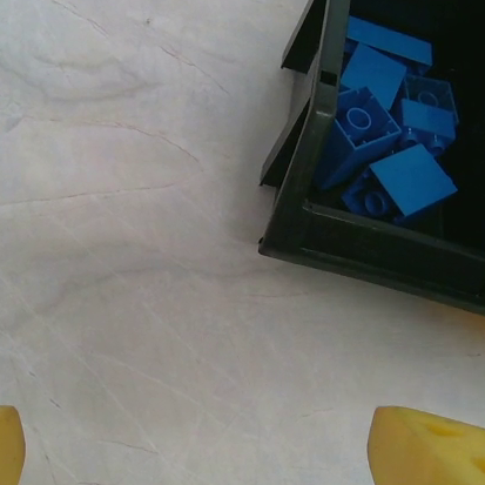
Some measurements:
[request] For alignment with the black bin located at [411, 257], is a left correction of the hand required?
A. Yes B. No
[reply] B.
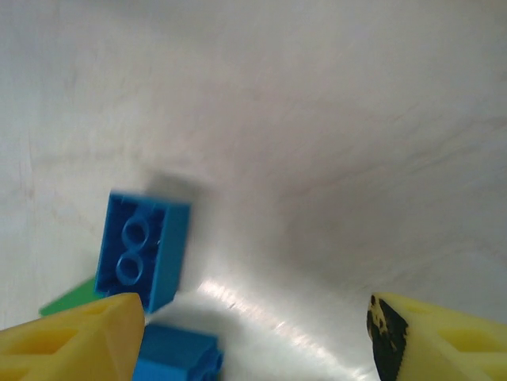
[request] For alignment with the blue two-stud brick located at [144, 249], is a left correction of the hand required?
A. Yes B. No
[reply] A.
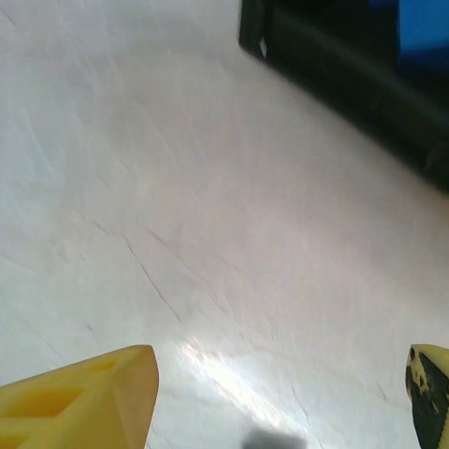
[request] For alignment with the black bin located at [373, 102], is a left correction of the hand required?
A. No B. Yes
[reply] A.
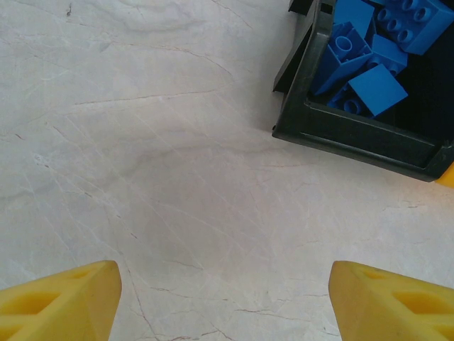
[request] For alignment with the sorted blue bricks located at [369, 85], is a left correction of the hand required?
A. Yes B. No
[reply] B.
